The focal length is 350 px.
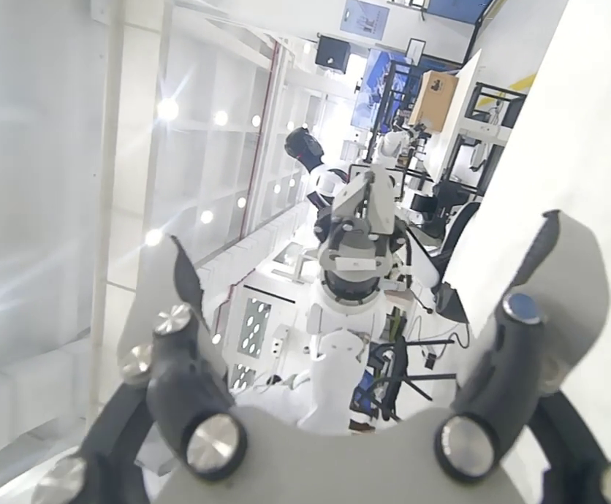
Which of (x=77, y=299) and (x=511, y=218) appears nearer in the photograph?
(x=511, y=218)

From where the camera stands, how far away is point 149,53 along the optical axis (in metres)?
3.81

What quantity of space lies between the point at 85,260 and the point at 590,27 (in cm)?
549.7

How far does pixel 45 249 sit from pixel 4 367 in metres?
1.36

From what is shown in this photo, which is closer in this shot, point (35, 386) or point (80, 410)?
point (35, 386)

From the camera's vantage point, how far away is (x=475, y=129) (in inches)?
53.92

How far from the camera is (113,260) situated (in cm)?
471.0

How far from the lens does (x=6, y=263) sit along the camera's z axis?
392.0 cm

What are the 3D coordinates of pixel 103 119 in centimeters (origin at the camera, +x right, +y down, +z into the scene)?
(-240.1, -164.1, 421.1)

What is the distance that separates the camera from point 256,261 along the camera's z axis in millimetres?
6220

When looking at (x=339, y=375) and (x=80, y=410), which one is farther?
(x=80, y=410)

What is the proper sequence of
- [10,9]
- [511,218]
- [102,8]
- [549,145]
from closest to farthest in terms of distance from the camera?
[549,145] < [511,218] < [10,9] < [102,8]

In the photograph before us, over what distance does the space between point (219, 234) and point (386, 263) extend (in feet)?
20.27

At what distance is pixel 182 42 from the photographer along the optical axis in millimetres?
4262

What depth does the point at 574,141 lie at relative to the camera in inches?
12.57

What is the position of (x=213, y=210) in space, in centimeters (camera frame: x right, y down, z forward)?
(-146.8, -73.5, 577.2)

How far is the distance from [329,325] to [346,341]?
0.03m

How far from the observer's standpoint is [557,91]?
387 millimetres

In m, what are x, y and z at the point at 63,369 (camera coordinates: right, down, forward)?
(-3.012, 1.463, 4.789)

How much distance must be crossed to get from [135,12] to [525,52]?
13.236ft

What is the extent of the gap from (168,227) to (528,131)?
17.361 ft

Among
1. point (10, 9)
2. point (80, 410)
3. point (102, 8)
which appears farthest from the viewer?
point (80, 410)

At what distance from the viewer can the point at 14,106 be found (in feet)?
11.21
